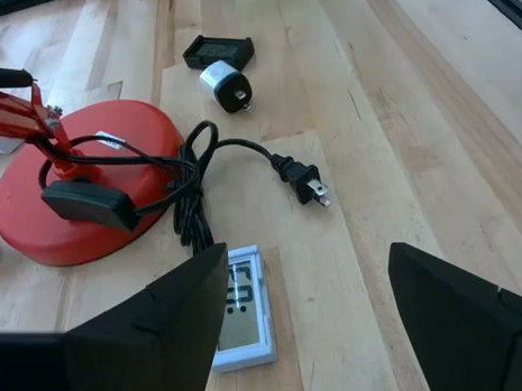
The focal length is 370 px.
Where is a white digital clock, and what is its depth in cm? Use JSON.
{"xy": [246, 341], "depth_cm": 18.1}
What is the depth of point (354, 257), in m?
0.210
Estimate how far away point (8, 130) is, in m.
0.182
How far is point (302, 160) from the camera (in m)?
0.261
